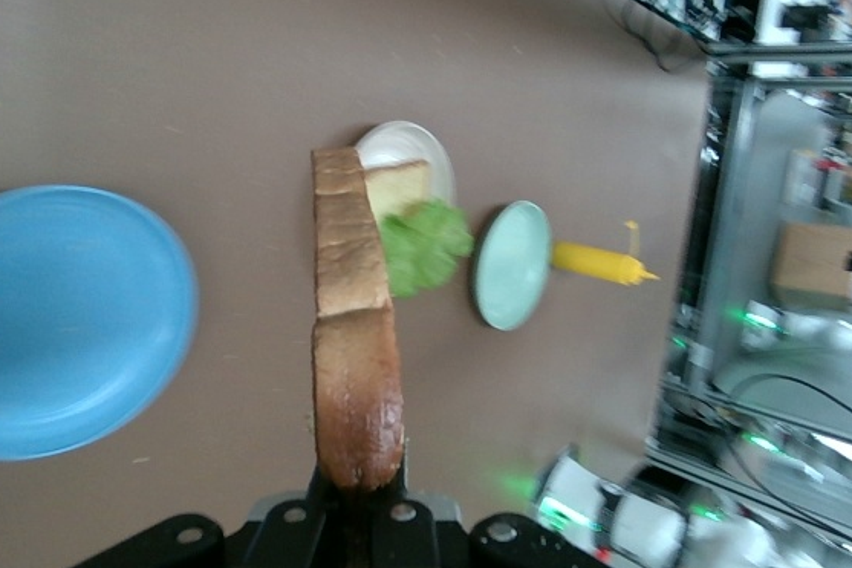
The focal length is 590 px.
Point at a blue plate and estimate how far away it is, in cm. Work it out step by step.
Location: (52, 296)
Edges: (51, 186), (51, 453)
Size in pixels = 453 − 186 = 267 px
True size ≈ 19.8 cm
Depth = focal length × true size / size in pixels = 590 × 19.8 / 267 = 43.8 cm
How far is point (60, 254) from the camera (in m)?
0.429
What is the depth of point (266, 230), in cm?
57.4
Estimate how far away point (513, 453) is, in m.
1.077
